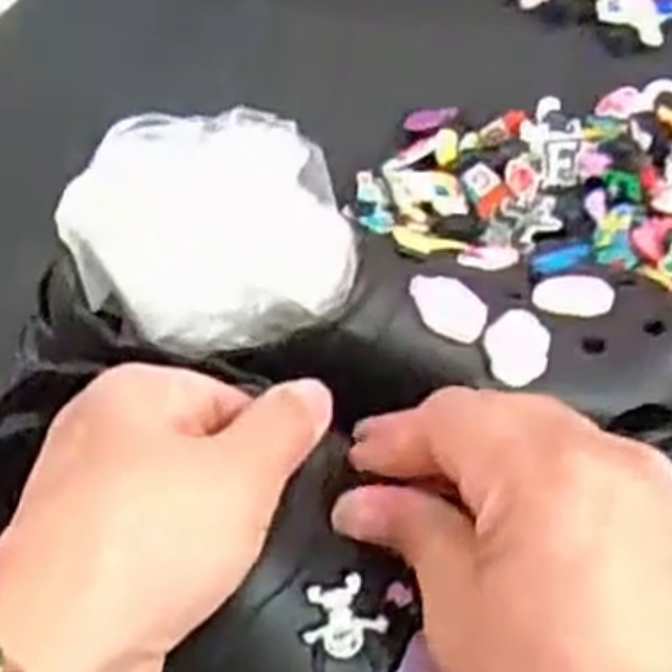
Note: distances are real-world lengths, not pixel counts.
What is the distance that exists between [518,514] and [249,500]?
0.222ft

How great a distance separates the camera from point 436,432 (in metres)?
0.31

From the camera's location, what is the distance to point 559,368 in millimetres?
393

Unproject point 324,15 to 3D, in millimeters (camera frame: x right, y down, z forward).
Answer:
(-7, -184, 699)

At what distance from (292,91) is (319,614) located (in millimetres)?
401

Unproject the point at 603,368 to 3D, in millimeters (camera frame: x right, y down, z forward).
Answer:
(86, 11, 397)

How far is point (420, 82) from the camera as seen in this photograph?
2.165ft

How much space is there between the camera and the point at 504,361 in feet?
1.29

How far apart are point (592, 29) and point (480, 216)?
0.18 metres

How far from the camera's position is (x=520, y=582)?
10.82 inches

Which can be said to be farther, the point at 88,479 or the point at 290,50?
the point at 290,50

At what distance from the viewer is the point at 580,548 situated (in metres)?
0.27

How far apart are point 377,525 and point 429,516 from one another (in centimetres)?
1.7

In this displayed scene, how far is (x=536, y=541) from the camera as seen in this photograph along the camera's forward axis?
27.4 cm

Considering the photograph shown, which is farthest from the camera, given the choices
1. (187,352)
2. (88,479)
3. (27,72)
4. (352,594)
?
(27,72)

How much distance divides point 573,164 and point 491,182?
3.7cm

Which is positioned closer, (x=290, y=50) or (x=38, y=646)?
(x=38, y=646)

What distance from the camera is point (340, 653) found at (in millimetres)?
319

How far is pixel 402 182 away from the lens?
56.3 centimetres

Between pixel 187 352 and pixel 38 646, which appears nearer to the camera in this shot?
pixel 38 646

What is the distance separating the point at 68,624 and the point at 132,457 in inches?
1.69

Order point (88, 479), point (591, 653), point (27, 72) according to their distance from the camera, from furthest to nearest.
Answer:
1. point (27, 72)
2. point (88, 479)
3. point (591, 653)

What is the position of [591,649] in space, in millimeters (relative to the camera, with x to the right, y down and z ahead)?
(55, 68, 265)
